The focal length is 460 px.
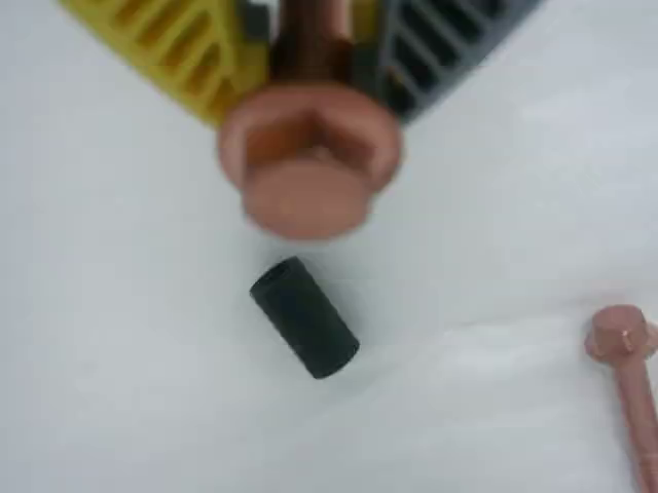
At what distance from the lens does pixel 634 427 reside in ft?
0.756

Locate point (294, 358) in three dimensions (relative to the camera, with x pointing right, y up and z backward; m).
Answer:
(-0.021, -0.069, -0.284)

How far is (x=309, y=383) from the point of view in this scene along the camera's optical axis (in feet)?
0.901

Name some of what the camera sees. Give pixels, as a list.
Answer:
- bolt (309, 169)
- spare sleeve (305, 319)

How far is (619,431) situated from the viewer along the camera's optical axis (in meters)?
0.236

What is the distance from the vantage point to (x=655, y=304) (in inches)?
10.36

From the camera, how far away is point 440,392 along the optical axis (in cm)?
26.0

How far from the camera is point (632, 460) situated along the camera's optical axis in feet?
0.755

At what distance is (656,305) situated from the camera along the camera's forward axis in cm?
26.3

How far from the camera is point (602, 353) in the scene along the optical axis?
0.246m
